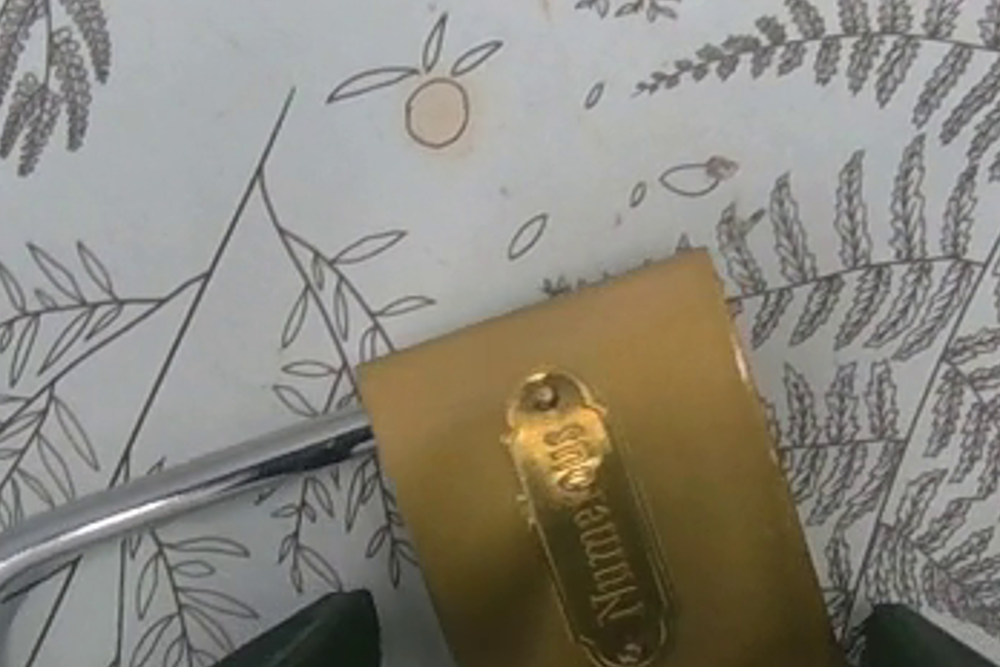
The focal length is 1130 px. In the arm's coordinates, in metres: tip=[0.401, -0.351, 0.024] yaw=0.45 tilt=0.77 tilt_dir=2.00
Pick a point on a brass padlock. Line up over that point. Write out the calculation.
Brass padlock: pixel (576, 447)
Spot straight below the gripper: (616, 623)
Error right in the image ≈ -0.005 m
Error up in the image ≈ 0.025 m
Image right, in the arm's axes = (cos(yaw), sin(yaw)) = (cos(0.45), sin(0.45)) = (0.900, 0.435)
Image up, in the arm's axes = (-sin(yaw), cos(yaw)) = (-0.435, 0.900)
Move = error right × image right + error up × image up = -0.005 × (0.900, 0.435) + 0.025 × (-0.435, 0.900) = (-0.015, 0.020) m
Target = tip + move = (0.401, -0.351) + (-0.015, 0.020) = (0.386, -0.331) m
Length of the move = √((-0.015)² + 0.020²) = 0.025 m
Lined up already (within 0.02 m)? 0.025 ≥ 0.02, so no
